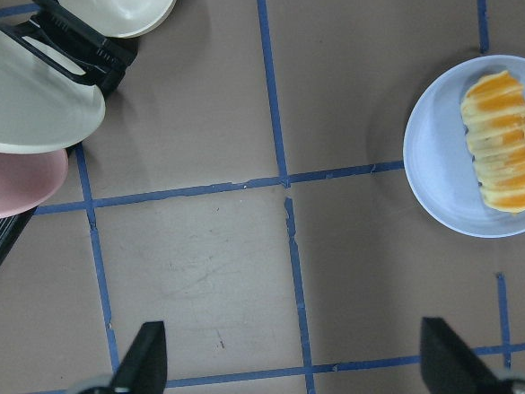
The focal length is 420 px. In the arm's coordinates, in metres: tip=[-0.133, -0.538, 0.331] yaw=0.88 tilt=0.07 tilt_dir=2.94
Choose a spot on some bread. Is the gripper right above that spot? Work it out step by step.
Bread: pixel (494, 109)
Where the gripper would land: (280, 214)
Offset right in the image ≈ 0.224 m
Offset up in the image ≈ 0.111 m
Image right, in the arm's axes = (cos(yaw), sin(yaw)) = (cos(0.88), sin(0.88)) = (0.637, 0.771)
Image up, in the arm's axes = (-sin(yaw), cos(yaw)) = (-0.771, 0.637)
Move = offset right * image right + offset up * image up = 0.224 * (0.637, 0.771) + 0.111 * (-0.771, 0.637) = (0.057, 0.243) m
New position = tip + move = (-0.133, -0.538) + (0.057, 0.243) = (-0.076, -0.295) m
Distance to move = sqrt(0.057^2 + 0.243^2) = 0.250 m
Lined up (within 0.02 m)? 0.250 >= 0.02, so no
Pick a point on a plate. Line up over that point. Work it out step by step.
Plate: pixel (443, 182)
Where the gripper would land: (280, 214)
Offset right in the image ≈ 0.189 m
Offset up in the image ≈ 0.033 m
Image right, in the arm's axes = (cos(yaw), sin(yaw)) = (cos(0.88), sin(0.88)) = (0.637, 0.771)
Image up, in the arm's axes = (-sin(yaw), cos(yaw)) = (-0.771, 0.637)
Move = offset right * image right + offset up * image up = 0.189 * (0.637, 0.771) + 0.033 * (-0.771, 0.637) = (0.095, 0.167) m
New position = tip + move = (-0.133, -0.538) + (0.095, 0.167) = (-0.038, -0.371) m
Distance to move = sqrt(0.095^2 + 0.167^2) = 0.192 m
Lined up before moving (within 0.02 m)? 0.192 >= 0.02, so no
